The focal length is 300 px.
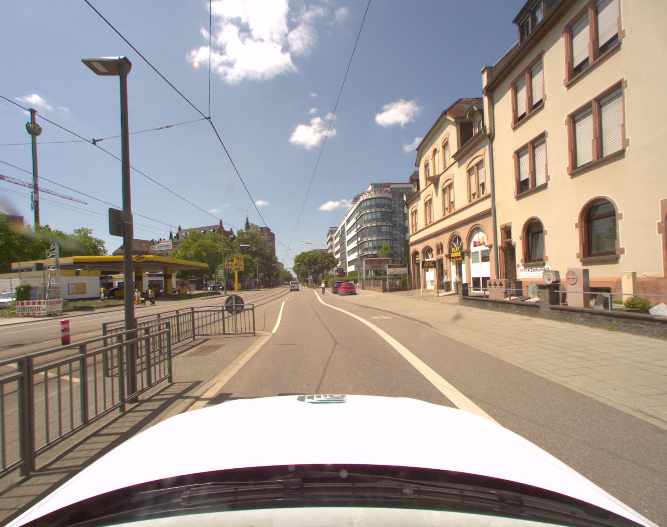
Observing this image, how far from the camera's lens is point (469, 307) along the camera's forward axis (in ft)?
42.8

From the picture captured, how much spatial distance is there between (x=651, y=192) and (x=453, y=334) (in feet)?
23.5

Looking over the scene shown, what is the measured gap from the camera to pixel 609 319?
732 centimetres

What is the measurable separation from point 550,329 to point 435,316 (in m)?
4.11

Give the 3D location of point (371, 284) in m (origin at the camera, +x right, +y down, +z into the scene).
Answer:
(4.77, 2.69, 38.77)

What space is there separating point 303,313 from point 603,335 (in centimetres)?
1069

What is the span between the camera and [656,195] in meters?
9.25

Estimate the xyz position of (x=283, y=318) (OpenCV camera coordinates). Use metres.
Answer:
(-2.16, 2.33, 12.80)

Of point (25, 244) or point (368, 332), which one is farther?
point (25, 244)

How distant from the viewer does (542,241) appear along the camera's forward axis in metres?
14.4

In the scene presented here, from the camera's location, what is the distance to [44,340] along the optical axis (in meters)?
9.31

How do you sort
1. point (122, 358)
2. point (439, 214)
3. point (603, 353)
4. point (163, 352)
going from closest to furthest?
1. point (122, 358)
2. point (163, 352)
3. point (603, 353)
4. point (439, 214)

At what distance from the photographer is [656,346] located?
5744 millimetres

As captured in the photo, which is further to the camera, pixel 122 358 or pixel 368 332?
pixel 368 332

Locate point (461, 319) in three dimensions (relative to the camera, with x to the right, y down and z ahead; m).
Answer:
(4.25, 1.87, 10.26)

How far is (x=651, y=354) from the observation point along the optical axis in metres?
5.35

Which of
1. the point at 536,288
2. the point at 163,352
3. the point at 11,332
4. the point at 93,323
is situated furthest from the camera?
the point at 93,323

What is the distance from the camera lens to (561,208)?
41.6 feet

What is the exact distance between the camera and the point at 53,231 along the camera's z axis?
6689 centimetres

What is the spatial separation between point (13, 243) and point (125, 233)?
78.1m

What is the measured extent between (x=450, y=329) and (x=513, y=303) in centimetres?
330

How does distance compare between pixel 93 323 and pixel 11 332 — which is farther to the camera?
pixel 93 323

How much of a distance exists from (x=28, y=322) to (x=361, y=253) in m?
60.2
